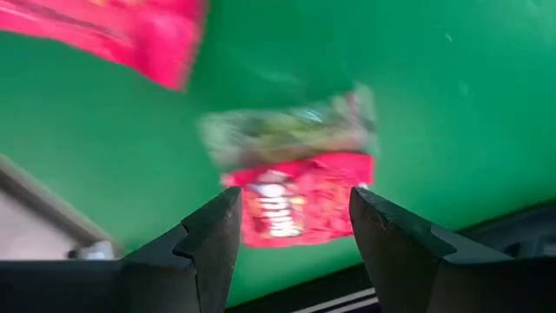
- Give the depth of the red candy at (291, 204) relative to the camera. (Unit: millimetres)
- 153 millimetres
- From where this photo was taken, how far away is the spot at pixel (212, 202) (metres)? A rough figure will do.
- 0.09 metres
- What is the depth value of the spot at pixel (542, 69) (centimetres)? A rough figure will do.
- 12 centimetres
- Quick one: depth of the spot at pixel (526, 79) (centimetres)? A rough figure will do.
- 12 centimetres
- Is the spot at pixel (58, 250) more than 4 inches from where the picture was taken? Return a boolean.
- True
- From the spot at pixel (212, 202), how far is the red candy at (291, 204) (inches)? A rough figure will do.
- 3 inches
